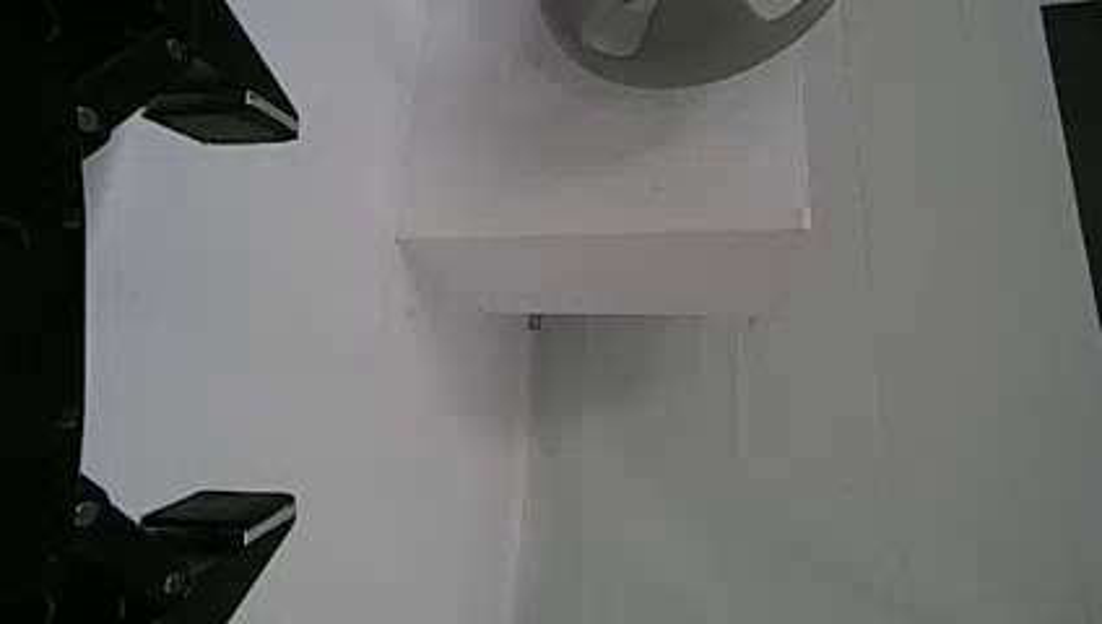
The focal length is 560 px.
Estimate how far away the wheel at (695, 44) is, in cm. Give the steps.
Actual size ≈ 20.3 cm
Opposite edges: (557, 44), (794, 44)
Size in the image = 794 - 557 = 237 px
Depth = focal length × actual size / size in the image = 560 × 20.3 / 237 = 48.0 cm
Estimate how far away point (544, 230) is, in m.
0.551
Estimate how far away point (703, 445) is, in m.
0.997
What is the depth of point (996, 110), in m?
1.084
